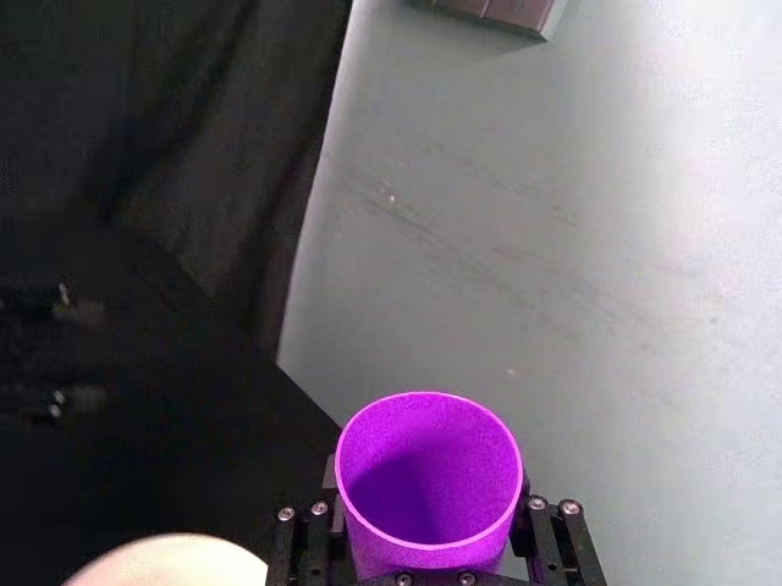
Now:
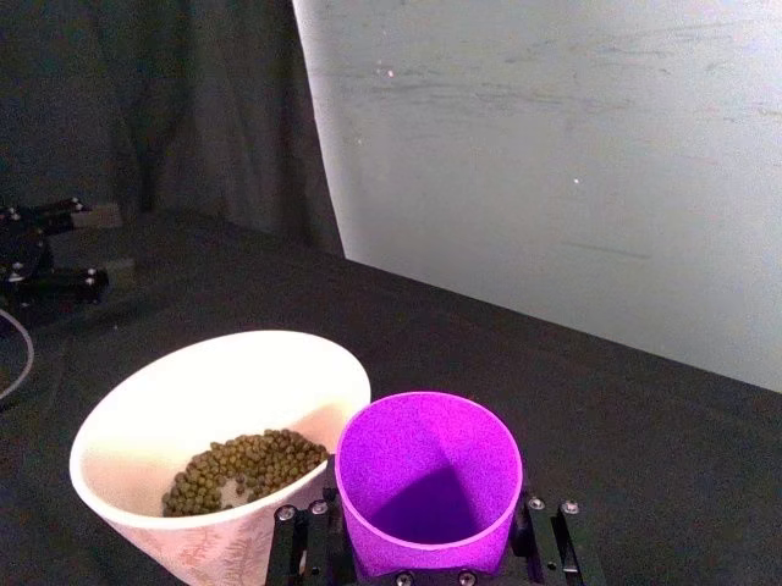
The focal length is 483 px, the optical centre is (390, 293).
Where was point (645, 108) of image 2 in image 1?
[586, 347]
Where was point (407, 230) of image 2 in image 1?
[349, 331]
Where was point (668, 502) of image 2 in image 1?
out of view
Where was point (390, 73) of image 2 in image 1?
[391, 198]
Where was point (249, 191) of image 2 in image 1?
[216, 235]
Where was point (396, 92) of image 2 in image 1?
[390, 215]
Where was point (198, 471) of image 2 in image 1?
out of view
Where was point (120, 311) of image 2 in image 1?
[50, 369]
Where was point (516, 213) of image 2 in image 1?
[451, 369]
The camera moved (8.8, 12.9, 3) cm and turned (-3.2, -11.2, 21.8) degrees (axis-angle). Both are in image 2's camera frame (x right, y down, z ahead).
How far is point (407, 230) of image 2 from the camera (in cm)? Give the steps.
Same point in image 1: (349, 331)
Lens distortion: small
With the camera's turn undone = (349, 331) rotated by (3.2, 11.2, -21.8) degrees = (453, 299)
Shift in y = 299 - 230 = 69 px
Pixels from centre = 299 - 293 = 6 px
Depth = (focal length * move down - pixels from centre * move ahead) / shift = (483 * 12.9 - 6 * 3) / 69 = (6230.7 - 18) / 69 = 6212.7 / 69 = 90.0 cm
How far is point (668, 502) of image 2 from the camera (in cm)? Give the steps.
Same point in image 1: out of view, so can't triangulate
Depth by eye ~ 24.9 cm
